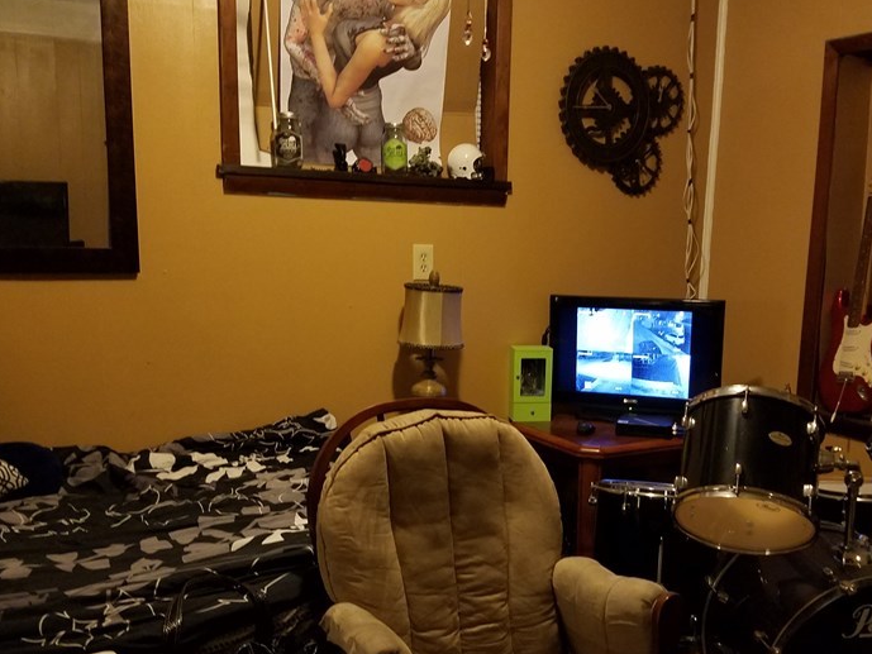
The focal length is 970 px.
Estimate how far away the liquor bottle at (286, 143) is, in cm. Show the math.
Opposite edges: (286, 111), (286, 167)
Real size ~ 17.0 cm
Size in pixels = 167 - 111 = 56 px
Depth = focal length * real size / size in pixels = 970 * 17.0 / 56 = 294.5 cm
